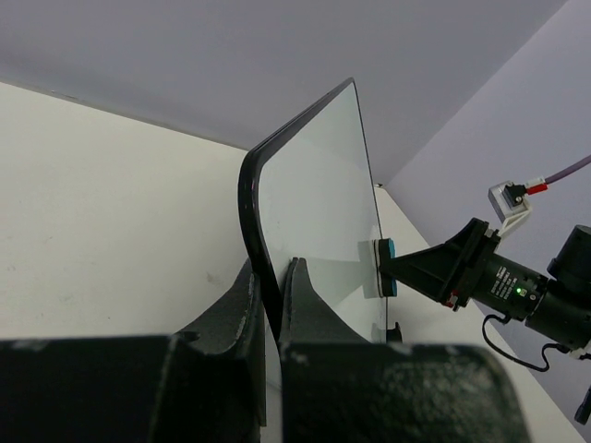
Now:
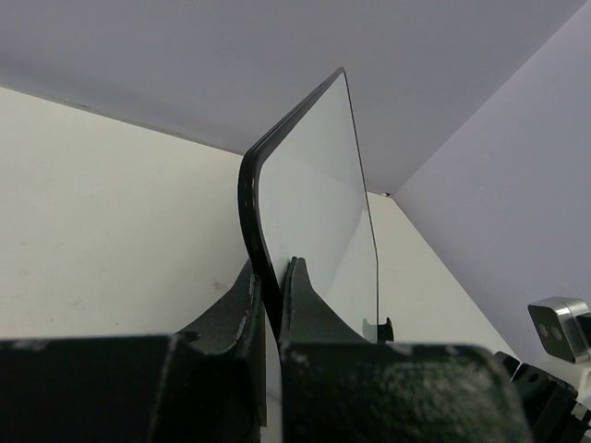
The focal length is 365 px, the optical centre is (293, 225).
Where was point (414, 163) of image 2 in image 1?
[406, 154]
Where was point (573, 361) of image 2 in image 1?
[563, 349]
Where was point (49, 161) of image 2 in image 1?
[36, 153]
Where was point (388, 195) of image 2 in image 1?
[380, 186]
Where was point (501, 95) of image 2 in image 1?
[493, 85]
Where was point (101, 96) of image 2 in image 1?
[88, 87]
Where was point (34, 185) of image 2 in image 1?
[21, 179]
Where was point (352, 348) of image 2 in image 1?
on the gripper
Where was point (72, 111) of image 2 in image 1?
[59, 102]
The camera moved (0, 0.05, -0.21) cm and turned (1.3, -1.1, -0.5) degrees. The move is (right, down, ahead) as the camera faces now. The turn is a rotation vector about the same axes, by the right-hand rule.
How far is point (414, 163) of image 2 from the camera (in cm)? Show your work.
In image 1: (406, 154)
Lens distortion: small
Corrected for the turn = (406, 154) rotated by (-1.3, 1.1, 0.5) degrees = (414, 163)
Shift in x = 414 − 414 = 0 px, too small to triangulate
Depth by eye ≈ 91.7 cm
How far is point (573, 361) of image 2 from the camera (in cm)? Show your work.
In image 1: (563, 349)
Lens distortion: small
Corrected for the turn = (563, 349) rotated by (-1.3, 1.1, 0.5) degrees = (575, 363)
Shift in x = 575 − 573 = 2 px, too small to triangulate
Depth by eye ≈ 25.4 cm
